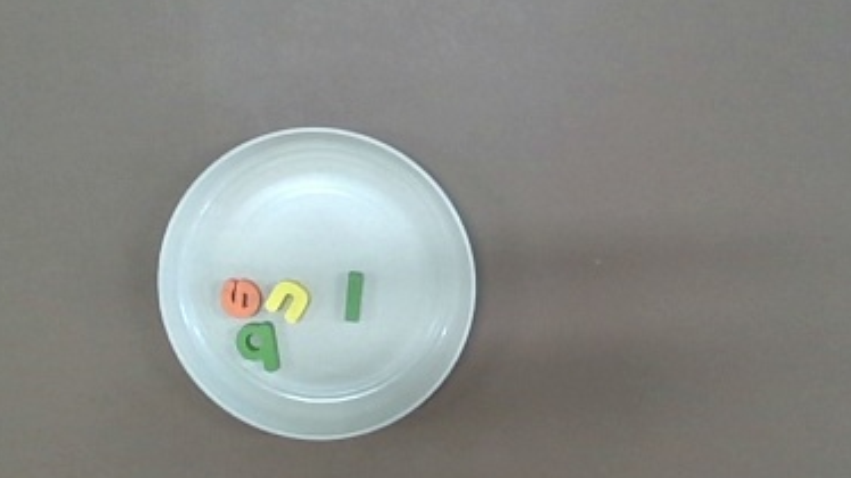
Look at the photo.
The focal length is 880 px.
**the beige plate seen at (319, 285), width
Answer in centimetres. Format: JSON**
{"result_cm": 19.8}

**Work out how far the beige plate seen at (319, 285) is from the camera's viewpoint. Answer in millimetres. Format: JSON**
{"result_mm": 566}

